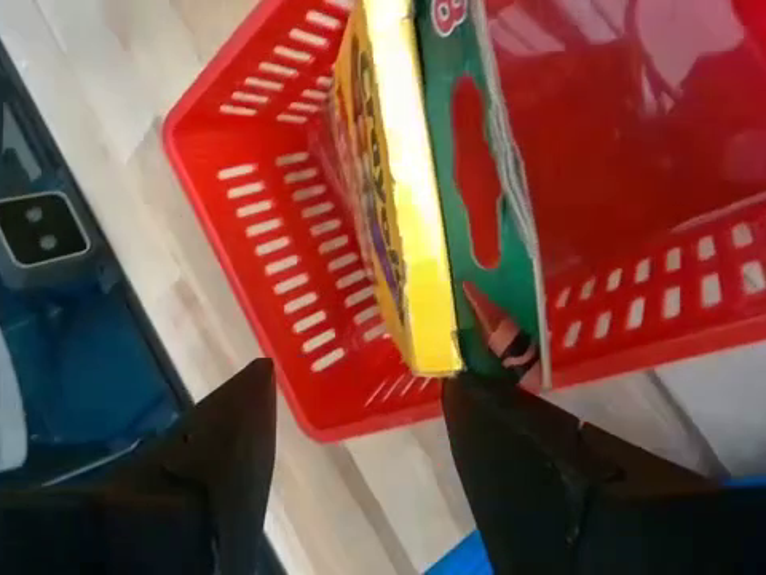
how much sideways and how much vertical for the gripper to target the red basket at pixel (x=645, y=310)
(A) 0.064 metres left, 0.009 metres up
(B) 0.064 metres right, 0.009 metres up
B
